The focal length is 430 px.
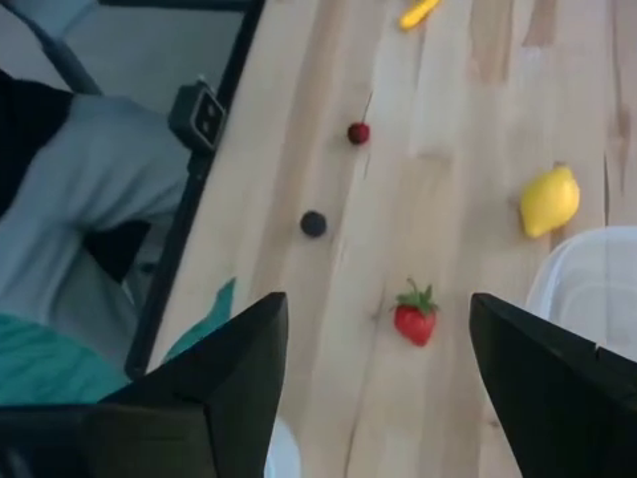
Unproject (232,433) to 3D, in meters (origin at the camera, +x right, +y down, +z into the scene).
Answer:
(-0.014, 0.031, 0.070)

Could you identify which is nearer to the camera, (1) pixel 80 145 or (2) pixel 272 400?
(2) pixel 272 400

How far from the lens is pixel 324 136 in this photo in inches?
16.75

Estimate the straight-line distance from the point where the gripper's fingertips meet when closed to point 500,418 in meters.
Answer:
0.04

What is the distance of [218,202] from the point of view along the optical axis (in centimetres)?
42.0

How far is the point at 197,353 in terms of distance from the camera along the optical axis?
76 millimetres

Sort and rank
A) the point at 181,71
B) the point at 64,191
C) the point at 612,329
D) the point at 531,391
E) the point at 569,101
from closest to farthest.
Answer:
the point at 531,391 → the point at 612,329 → the point at 569,101 → the point at 64,191 → the point at 181,71

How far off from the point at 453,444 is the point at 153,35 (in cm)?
162.1

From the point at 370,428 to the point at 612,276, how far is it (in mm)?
229

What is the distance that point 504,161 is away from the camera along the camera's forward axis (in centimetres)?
38.4

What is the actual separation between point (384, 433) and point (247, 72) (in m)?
0.38

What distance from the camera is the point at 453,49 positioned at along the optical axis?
0.44m

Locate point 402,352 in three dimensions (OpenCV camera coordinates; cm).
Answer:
(6.9, 9.1, 34.5)

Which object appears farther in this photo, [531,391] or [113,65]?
[113,65]

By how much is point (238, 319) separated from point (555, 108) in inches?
16.25

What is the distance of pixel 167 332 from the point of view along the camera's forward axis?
38.8cm

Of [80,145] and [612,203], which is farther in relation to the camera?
[80,145]

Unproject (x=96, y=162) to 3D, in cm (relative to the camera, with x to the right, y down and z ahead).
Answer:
(-28.6, -9.9, 57.5)

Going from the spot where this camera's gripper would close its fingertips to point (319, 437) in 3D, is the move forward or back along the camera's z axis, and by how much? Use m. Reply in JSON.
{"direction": "forward", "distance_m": 0.229}

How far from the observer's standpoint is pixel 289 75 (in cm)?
45.9

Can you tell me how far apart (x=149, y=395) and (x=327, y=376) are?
0.30m

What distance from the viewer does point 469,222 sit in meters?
0.37

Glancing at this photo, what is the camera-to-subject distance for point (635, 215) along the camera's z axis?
1.136 ft

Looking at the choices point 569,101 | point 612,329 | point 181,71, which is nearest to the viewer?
point 612,329

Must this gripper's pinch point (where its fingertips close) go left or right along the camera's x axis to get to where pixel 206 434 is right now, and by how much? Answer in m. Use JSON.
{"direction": "left", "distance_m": 0.034}

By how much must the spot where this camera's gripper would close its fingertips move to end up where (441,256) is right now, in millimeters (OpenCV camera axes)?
(88, -3, 257)

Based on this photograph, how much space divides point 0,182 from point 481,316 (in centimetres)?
61.2
